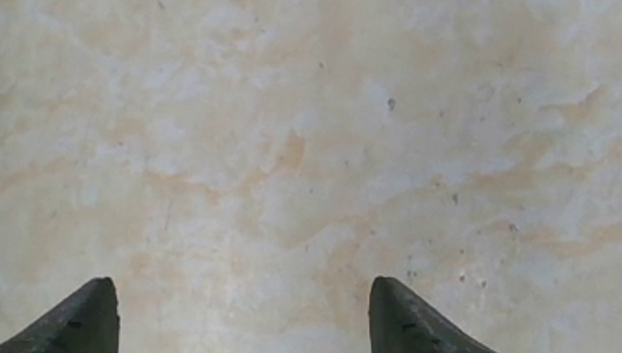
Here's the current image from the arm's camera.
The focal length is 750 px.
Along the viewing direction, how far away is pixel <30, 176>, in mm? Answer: Depth: 461 millimetres.
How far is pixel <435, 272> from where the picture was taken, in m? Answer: Depth: 0.35 metres.
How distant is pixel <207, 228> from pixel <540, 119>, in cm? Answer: Looks like 18 centimetres.
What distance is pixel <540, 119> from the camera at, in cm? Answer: Roughly 34 centimetres from the viewpoint.
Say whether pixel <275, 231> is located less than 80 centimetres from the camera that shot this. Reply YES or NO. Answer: YES
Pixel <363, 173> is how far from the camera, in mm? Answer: It's roughly 373 millimetres from the lens.
